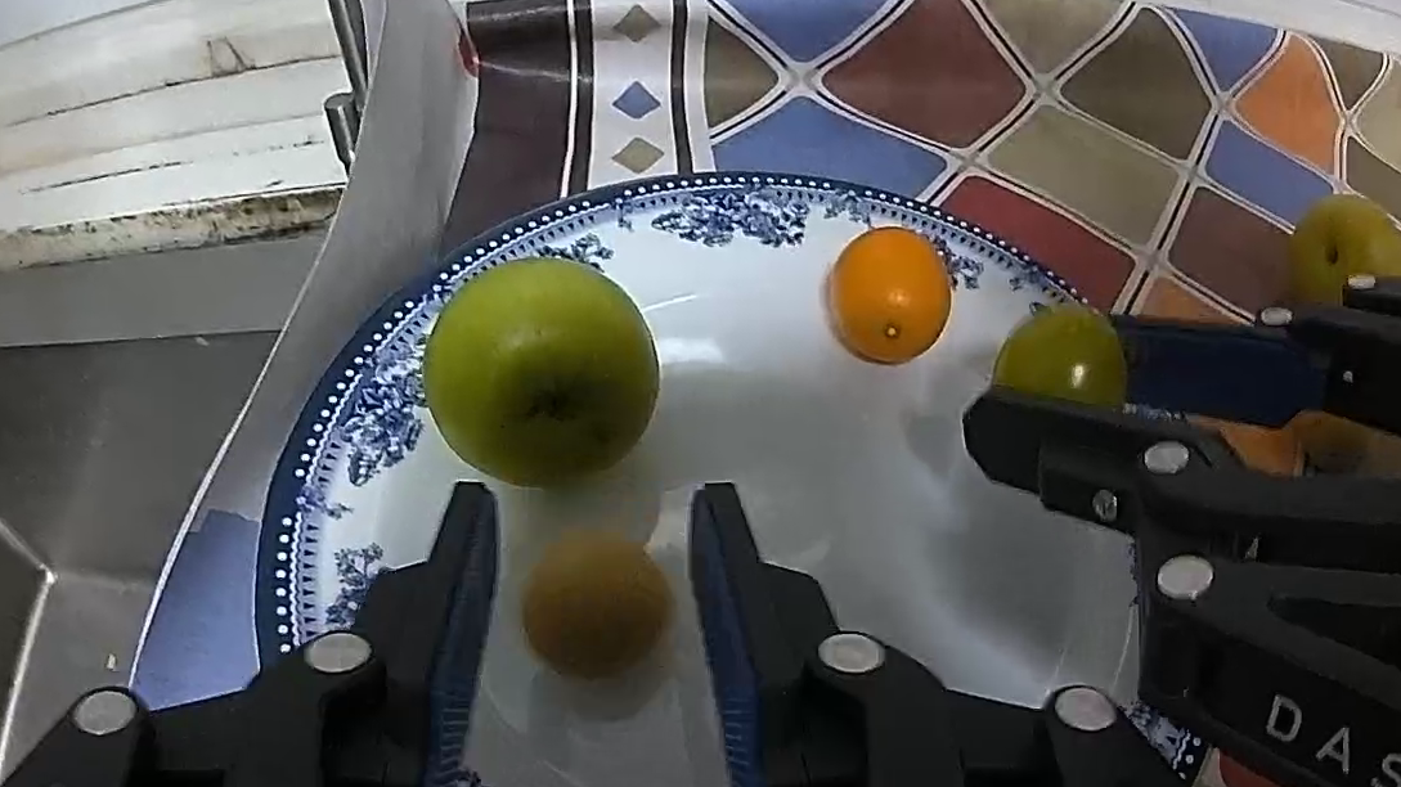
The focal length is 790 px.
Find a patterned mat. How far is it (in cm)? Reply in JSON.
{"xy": [860, 102], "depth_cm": 29.1}
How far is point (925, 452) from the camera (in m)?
0.174
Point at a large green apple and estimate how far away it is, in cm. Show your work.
Position in the image: (539, 369)
Edges: (431, 412), (651, 335)
Size in pixels = √((651 - 431)² + (412 - 335)²) = 233 px
Actual size ≈ 4.8 cm
Depth = focal length · actual size / size in pixels = 790 · 4.8 / 233 = 16.3 cm
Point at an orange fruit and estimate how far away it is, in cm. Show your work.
Position in the image: (890, 293)
Edges: (889, 226), (889, 364)
Size in pixels = 364 - 226 = 138 px
Actual size ≈ 3.4 cm
Depth = focal length · actual size / size in pixels = 790 · 3.4 / 138 = 19.5 cm
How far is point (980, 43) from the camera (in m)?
0.282
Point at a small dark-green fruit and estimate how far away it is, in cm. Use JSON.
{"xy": [1062, 356], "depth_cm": 12.7}
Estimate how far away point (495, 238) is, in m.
0.225
